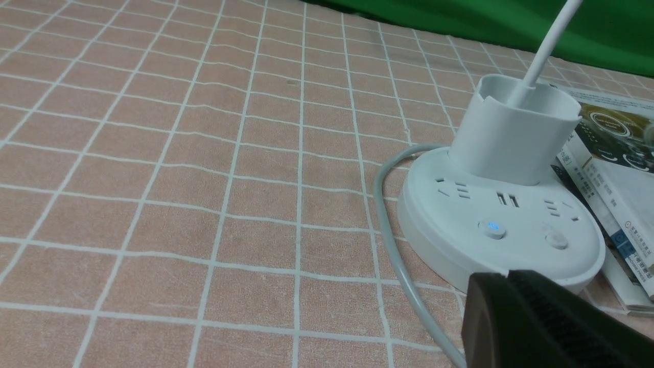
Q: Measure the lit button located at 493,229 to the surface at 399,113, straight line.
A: 192 millimetres
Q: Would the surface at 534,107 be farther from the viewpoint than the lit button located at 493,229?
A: yes
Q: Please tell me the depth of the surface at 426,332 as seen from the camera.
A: 254 millimetres
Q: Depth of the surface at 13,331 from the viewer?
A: 214 millimetres
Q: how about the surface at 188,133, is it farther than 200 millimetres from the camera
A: yes
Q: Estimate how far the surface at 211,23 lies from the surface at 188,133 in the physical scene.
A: 221 millimetres
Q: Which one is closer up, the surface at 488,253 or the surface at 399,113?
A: the surface at 488,253
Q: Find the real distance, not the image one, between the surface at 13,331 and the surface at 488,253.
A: 247 millimetres
